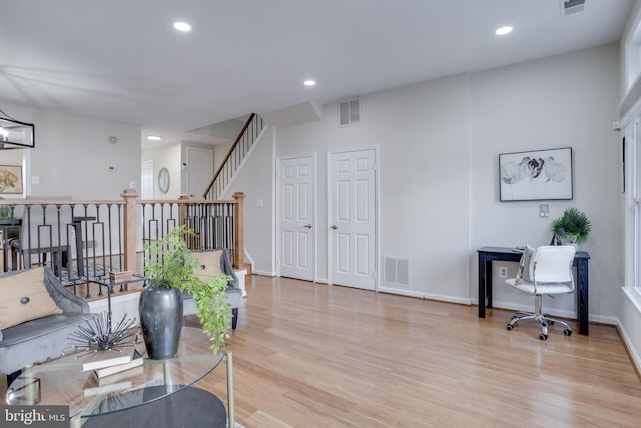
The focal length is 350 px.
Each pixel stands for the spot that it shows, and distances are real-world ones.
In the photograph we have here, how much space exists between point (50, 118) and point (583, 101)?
7540 millimetres

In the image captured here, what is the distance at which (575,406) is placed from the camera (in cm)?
214

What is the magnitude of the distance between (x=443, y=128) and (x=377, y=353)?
2.94 m

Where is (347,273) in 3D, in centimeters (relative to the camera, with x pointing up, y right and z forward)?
(-90, 40, 536)

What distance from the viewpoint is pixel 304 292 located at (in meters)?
5.01

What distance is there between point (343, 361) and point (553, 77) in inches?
146

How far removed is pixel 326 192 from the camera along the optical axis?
18.2ft

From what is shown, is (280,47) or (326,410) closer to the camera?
(326,410)

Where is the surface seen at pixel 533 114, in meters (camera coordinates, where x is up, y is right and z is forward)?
(1.11, 2.38, 3.93)

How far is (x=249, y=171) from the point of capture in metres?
6.51

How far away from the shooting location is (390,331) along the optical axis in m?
3.45

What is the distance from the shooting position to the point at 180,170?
8500 millimetres

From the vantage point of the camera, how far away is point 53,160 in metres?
5.88

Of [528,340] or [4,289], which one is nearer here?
[4,289]

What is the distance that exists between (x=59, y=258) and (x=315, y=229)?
336cm

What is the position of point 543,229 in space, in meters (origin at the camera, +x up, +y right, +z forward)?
(-0.17, 2.47, 3.89)

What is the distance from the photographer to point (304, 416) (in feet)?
6.77

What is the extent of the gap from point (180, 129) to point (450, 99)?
5.30 meters

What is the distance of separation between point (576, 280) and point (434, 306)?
149cm

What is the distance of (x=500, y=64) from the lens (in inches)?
159

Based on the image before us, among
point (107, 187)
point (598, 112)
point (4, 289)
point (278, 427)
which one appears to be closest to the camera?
point (278, 427)

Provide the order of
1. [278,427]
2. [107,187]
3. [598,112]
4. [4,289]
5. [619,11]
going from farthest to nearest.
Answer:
[107,187]
[598,112]
[619,11]
[4,289]
[278,427]

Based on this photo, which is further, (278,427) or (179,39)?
(179,39)
